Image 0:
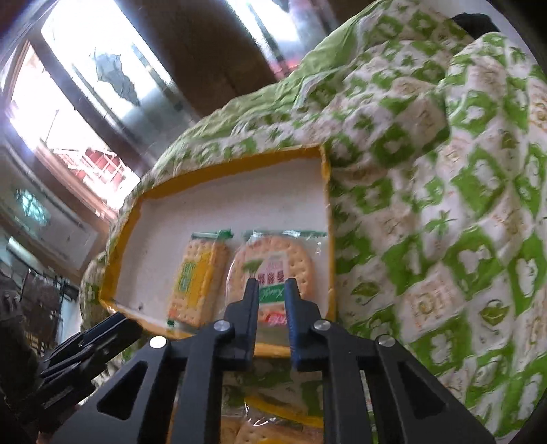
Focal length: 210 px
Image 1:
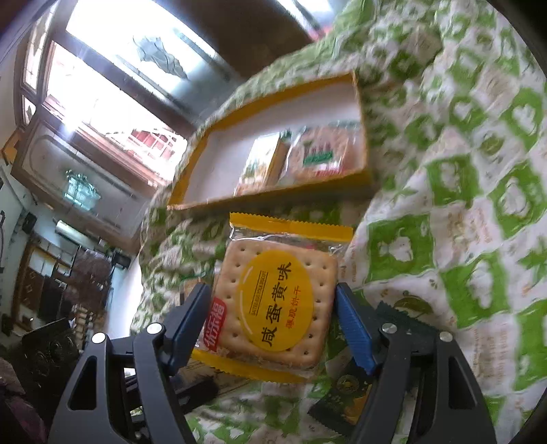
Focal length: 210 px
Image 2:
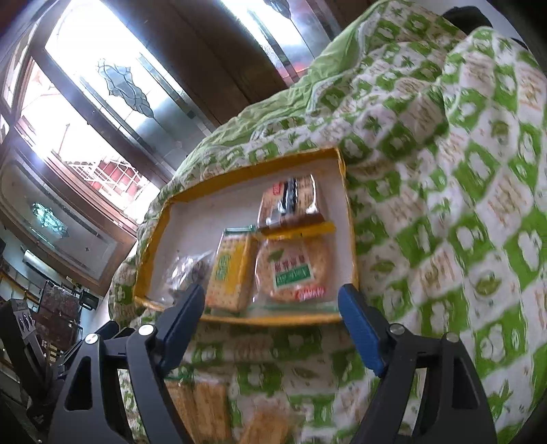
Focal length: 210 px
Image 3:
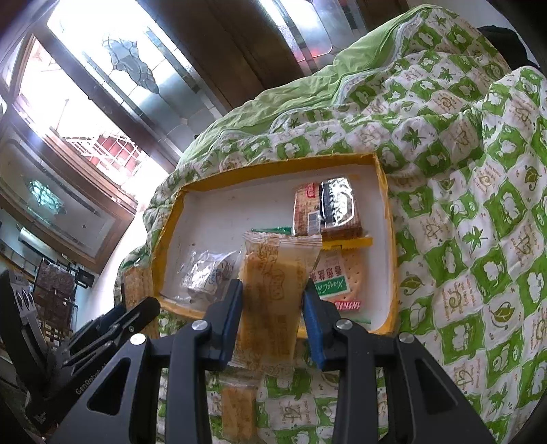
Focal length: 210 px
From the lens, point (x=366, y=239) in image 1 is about 0.119 metres away.
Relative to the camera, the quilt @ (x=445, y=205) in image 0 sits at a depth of 0.108 metres.
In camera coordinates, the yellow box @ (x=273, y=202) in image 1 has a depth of 0.204 metres.
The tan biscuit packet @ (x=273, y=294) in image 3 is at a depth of 0.105 metres.
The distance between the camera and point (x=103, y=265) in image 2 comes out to 1.596 metres.
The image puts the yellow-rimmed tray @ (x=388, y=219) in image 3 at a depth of 0.167 metres.
